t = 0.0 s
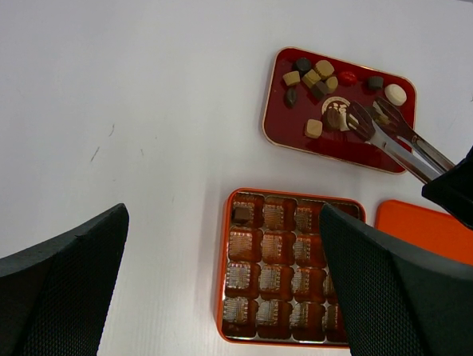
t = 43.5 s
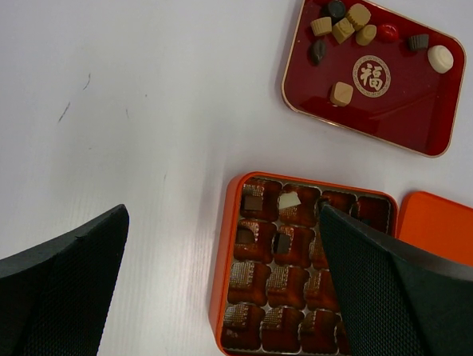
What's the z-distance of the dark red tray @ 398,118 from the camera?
16.2 in
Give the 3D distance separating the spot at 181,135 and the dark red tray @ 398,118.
11.1 in
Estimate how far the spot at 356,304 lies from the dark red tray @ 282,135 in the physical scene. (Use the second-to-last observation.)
15.1 in
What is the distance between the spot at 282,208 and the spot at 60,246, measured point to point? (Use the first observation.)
14.2 in
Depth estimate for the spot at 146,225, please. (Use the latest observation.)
13.3 in
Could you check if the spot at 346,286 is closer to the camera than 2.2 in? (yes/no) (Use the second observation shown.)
no
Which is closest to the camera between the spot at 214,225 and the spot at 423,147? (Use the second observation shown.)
the spot at 214,225
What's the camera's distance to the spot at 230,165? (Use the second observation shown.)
14.2 in
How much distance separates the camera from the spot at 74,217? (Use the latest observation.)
12.7 in
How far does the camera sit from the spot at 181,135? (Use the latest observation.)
13.8 in
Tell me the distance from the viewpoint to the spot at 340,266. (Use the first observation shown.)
4.9 in
